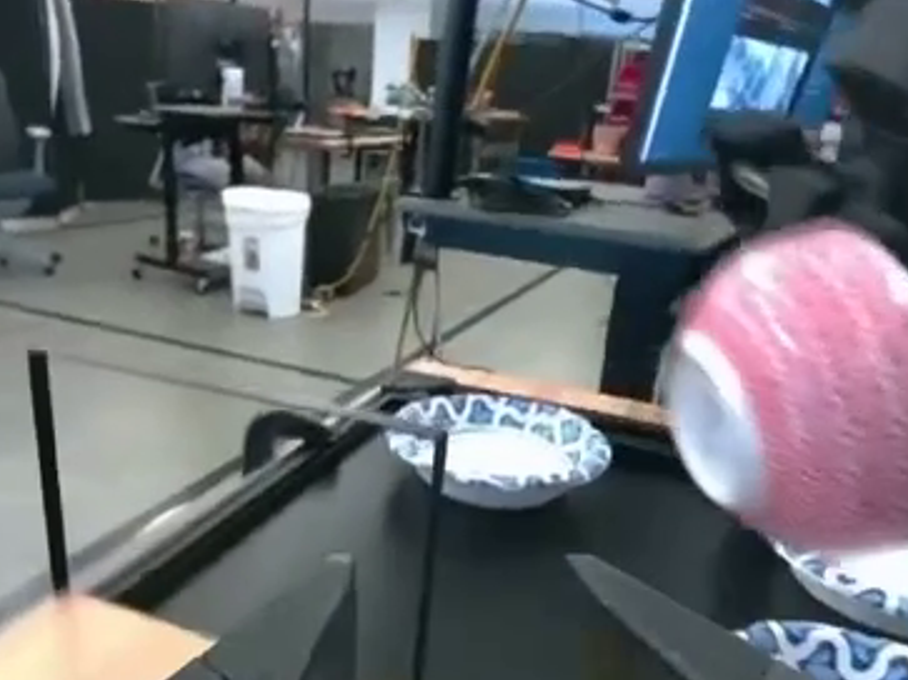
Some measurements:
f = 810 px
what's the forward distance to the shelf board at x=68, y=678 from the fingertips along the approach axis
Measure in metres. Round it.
0.22 m forward.
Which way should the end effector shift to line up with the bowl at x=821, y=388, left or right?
Right, as far as I can tell.
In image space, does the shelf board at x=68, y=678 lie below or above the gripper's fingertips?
In the photo, the shelf board at x=68, y=678 is below the gripper's fingertips.
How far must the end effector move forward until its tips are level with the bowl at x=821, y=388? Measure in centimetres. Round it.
13 cm from the fingertips.
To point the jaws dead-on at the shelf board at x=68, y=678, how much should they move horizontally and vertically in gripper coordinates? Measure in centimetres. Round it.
You'd move 16 cm left and 17 cm down.
